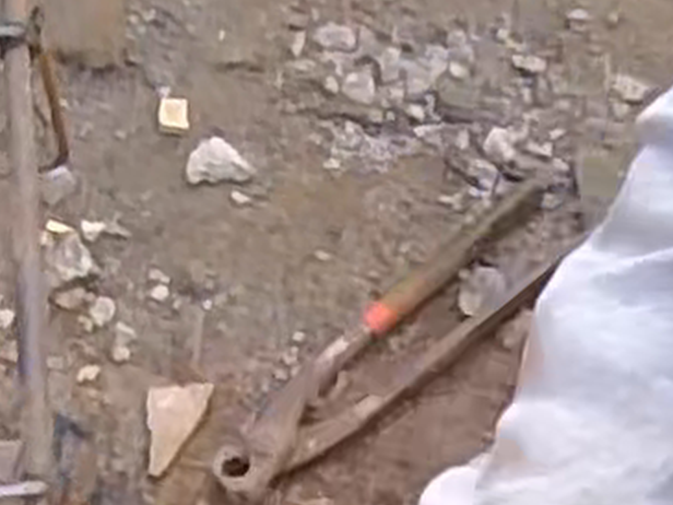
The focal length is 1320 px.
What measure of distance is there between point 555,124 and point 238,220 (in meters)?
0.163

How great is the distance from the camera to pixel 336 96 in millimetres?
671

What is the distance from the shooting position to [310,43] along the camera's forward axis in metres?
0.679

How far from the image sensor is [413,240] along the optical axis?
63.9 cm

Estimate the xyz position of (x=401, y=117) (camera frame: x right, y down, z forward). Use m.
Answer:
(0.032, -0.068, 0.667)

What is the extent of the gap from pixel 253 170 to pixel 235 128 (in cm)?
2.7

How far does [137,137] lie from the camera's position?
0.665 meters

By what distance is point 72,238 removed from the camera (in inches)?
25.17

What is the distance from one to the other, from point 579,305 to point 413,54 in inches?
13.53

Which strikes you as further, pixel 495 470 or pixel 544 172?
pixel 544 172

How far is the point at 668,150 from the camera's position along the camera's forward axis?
36.6cm

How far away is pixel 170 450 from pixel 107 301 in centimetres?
8.5

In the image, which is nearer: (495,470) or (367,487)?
(495,470)

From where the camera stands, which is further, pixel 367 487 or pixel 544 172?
pixel 544 172

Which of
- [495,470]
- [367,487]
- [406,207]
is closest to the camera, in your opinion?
[495,470]

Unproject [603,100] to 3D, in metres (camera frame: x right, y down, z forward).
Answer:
(0.131, -0.075, 0.667)

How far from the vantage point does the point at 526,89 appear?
0.667m

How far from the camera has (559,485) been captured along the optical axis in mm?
330

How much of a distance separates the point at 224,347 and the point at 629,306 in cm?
29.7

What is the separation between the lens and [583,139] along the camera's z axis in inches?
25.97

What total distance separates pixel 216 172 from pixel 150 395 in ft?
0.393

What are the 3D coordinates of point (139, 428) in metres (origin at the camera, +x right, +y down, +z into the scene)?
(-0.090, 0.080, 0.594)

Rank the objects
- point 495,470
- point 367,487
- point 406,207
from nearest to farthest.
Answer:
point 495,470
point 367,487
point 406,207
